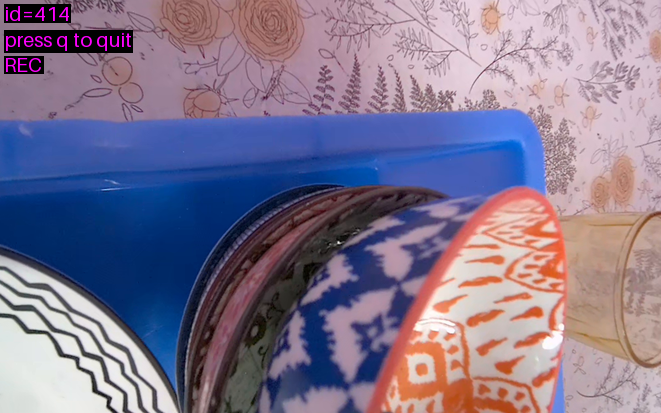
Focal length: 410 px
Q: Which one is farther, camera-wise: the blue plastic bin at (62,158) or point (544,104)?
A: point (544,104)
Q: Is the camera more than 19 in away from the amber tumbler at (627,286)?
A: No
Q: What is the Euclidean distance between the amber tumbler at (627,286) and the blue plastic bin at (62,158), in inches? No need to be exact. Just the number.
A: 11
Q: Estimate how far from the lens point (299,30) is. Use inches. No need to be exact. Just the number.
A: 9
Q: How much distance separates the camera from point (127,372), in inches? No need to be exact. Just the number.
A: 6
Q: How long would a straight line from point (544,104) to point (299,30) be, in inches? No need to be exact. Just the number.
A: 9
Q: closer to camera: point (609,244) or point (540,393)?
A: point (540,393)
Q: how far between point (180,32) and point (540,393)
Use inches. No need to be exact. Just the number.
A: 8
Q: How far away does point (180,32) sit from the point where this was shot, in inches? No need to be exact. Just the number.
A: 8
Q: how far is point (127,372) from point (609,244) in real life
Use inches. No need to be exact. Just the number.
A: 10
